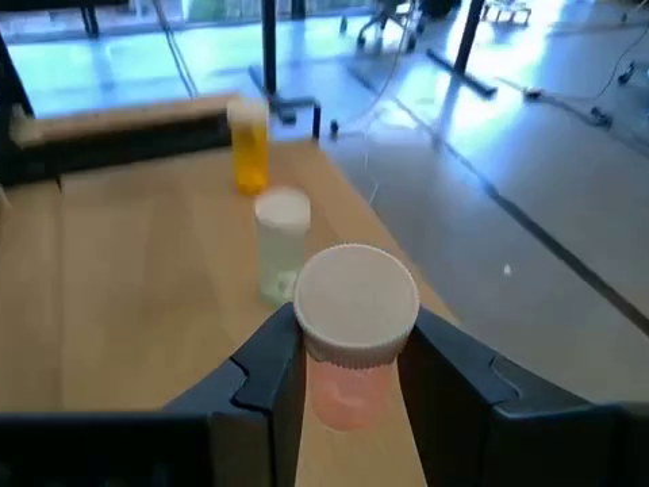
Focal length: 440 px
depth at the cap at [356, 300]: 85 millimetres
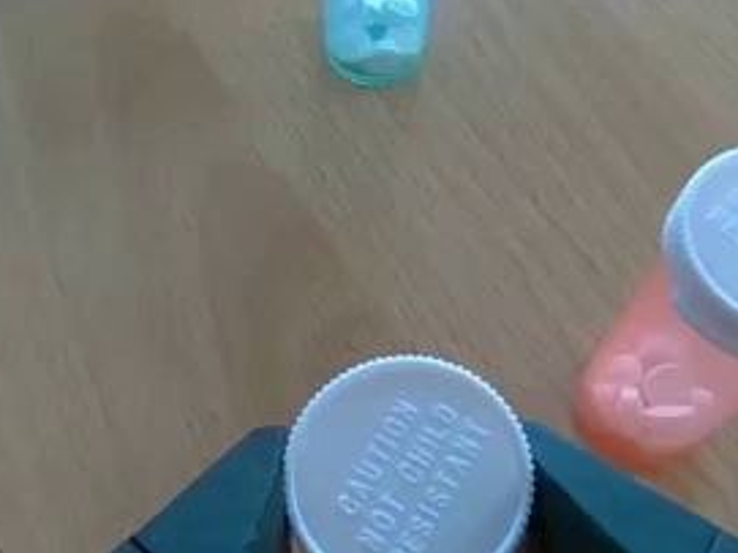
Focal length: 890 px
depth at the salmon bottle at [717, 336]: 107 millimetres
